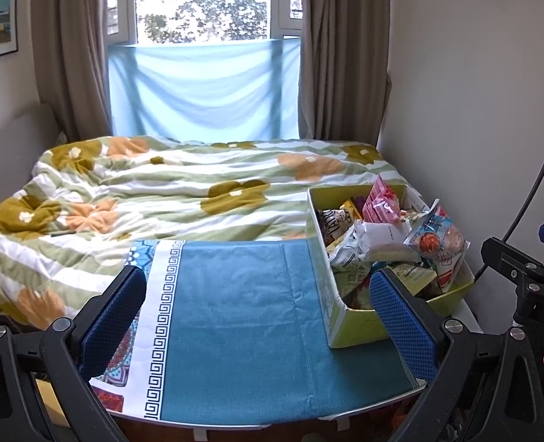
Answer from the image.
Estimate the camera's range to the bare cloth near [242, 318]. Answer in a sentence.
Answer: Relative to the camera, the bare cloth near [242, 318] sits at a depth of 45.9 cm.
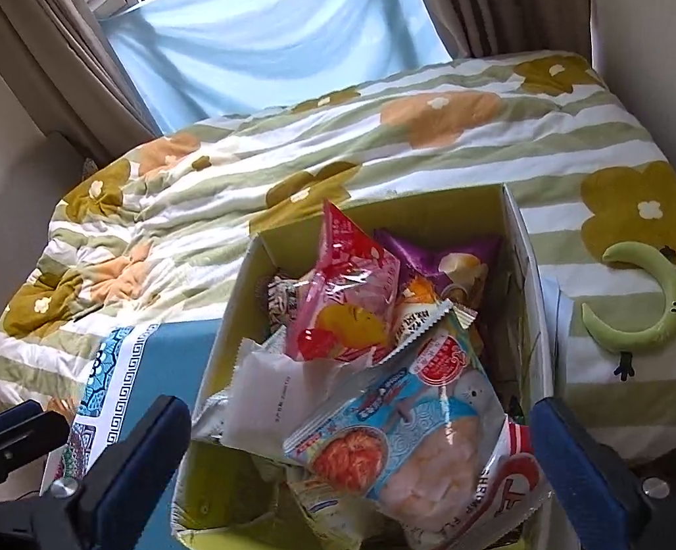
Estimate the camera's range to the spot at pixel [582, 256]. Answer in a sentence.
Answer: Relative to the camera, the spot at pixel [582, 256] sits at a depth of 57.6 cm.
